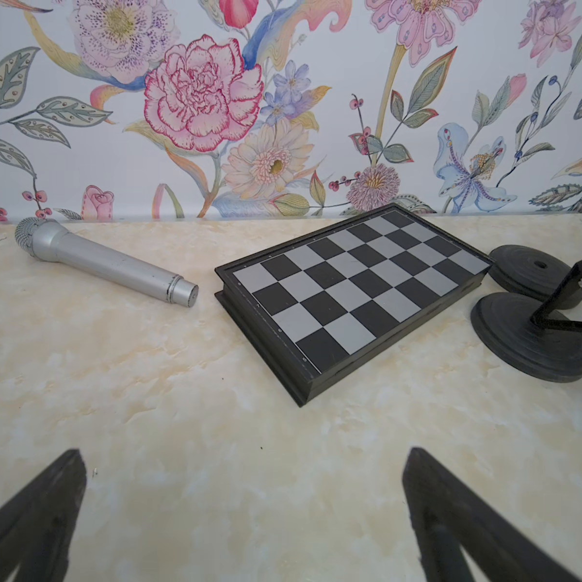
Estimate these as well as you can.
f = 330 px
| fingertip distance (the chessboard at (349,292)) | 274 mm |
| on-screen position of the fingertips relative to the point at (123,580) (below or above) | above |
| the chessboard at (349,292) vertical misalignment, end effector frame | down: 75 mm |
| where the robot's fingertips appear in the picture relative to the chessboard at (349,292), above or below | below |
